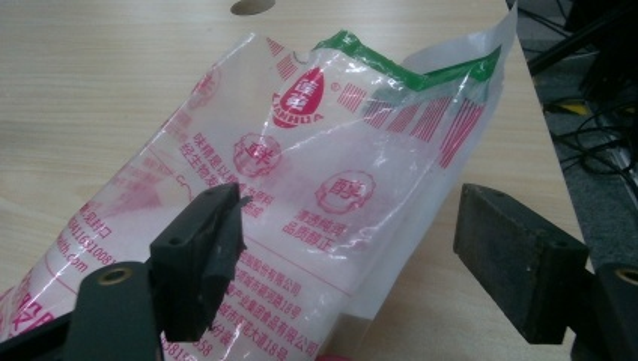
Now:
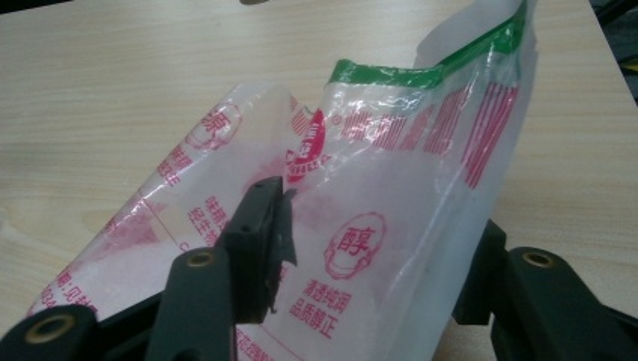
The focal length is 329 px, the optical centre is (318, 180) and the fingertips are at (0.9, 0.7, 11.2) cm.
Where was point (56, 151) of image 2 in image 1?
[46, 130]
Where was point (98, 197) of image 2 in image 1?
[93, 174]
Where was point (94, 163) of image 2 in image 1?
[88, 143]
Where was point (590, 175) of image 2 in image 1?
[512, 172]
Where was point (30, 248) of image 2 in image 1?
[23, 216]
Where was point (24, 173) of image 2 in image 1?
[11, 149]
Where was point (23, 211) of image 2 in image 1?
[13, 183]
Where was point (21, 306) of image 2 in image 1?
[19, 266]
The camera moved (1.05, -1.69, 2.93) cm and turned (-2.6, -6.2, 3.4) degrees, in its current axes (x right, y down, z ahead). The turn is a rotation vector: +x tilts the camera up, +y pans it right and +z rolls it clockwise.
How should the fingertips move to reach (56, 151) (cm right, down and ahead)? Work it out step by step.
In image 1: (46, 130)
Lens distortion: small
With the camera's turn undone = (46, 130) rotated by (2.6, 6.2, -3.4) degrees = (97, 133)
Disparity in x = 97 - 56 = 41 px
Pixels from centre = 97 - 318 = -221 px
Depth = (focal length * move right - pixels from centre * move ahead) / disparity = (329 * 1.05 - (-221) * 2.93) / 41 = (345.45 - (-647.53)) / 41 = 992.98 / 41 = 24.2 cm
Right of the camera: about -19.6 cm
Down from the camera: about -2.2 cm
From the fingertips = (right, down, depth) - fingertips = (-19.6, -2.2, 24.2) - (0.9, 0.7, 11.2) = (-20.5, -2.9, 13.0) cm
Between the fingers? no
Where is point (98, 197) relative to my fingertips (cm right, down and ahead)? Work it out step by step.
In image 1: (93, 174)
Lens distortion: small
With the camera's turn undone = (93, 174) rotated by (2.6, 6.2, -3.4) degrees = (141, 171)
Disparity in x = 141 - 98 = 43 px
Pixels from centre = 141 - 318 = -177 px
Depth = (focal length * move right - pixels from centre * move ahead) / disparity = (329 * 1.05 - (-177) * 2.93) / 43 = (345.45 - (-518.61)) / 43 = 864.06 / 43 = 20.1 cm
Right of the camera: about -13.6 cm
Down from the camera: about 1.1 cm
From the fingertips = (right, down, depth) - fingertips = (-13.6, 1.1, 20.1) - (0.9, 0.7, 11.2) = (-14.5, 0.4, 8.9) cm
Between the fingers? no
